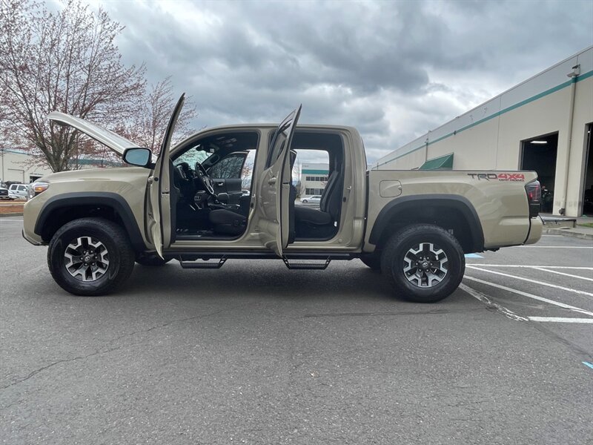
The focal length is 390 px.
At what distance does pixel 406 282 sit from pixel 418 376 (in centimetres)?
176

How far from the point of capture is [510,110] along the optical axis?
2445cm

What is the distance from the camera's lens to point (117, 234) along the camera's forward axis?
4418mm

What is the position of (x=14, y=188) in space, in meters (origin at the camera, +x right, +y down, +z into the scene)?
(-26.82, -3.28, 37.47)

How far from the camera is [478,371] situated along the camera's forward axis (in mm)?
2912

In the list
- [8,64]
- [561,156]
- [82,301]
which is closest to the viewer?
[82,301]

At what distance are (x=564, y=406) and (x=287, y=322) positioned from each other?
7.34 feet

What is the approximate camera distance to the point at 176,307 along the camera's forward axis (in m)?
4.22

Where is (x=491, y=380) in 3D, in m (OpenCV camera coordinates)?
(1.38, 1.11, 2.79)

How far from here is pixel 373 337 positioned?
11.4 feet

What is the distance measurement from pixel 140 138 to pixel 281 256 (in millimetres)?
17095

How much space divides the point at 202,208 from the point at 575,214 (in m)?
20.3

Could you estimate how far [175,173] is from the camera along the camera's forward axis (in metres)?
4.88

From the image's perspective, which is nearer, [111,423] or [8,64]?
[111,423]

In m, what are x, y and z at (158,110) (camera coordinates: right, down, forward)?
(-7.11, -5.78, 20.27)

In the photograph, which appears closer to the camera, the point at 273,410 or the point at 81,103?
the point at 273,410

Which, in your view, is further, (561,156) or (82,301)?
(561,156)

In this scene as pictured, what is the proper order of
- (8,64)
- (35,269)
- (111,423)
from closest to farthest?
(111,423), (35,269), (8,64)

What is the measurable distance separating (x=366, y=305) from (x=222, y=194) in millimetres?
2691

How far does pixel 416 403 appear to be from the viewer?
2.47 meters

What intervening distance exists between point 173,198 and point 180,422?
9.00 ft

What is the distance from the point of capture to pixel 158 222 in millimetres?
4227

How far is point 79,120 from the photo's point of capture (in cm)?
470
